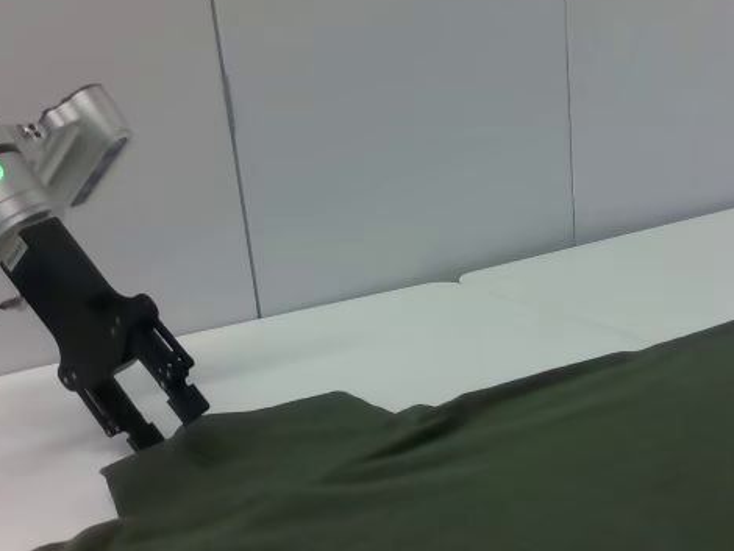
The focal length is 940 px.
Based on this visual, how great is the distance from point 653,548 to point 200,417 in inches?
13.34

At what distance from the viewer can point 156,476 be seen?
58.3cm

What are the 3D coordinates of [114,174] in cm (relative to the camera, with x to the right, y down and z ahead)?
(-22.1, -8.9, 85.6)

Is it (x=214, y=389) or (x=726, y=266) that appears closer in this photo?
(x=214, y=389)

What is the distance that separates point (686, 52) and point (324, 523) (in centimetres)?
83.4

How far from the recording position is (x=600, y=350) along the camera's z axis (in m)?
0.723

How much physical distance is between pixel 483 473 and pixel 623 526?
95mm

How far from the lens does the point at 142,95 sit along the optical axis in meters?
0.855

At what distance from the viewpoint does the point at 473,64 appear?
99.3cm

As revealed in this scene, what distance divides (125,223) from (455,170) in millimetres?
346

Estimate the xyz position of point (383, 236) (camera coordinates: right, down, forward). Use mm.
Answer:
(17, -41, 983)

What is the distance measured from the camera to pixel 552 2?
102.0cm

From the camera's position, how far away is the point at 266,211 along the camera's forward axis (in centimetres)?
92.3

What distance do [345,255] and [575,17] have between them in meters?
0.367

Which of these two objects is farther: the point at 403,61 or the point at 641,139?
the point at 641,139

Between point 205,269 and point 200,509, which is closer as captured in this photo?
point 200,509

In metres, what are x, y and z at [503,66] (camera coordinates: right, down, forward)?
(0.145, -0.222, 1.008)

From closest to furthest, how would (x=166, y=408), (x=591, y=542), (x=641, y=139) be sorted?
(x=591, y=542), (x=166, y=408), (x=641, y=139)

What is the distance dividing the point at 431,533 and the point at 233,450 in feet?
0.595

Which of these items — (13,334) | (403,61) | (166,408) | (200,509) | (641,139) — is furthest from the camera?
(641,139)

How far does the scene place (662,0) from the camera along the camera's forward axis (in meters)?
1.080

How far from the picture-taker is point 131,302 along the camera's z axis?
0.640m

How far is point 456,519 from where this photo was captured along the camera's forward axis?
47.8cm
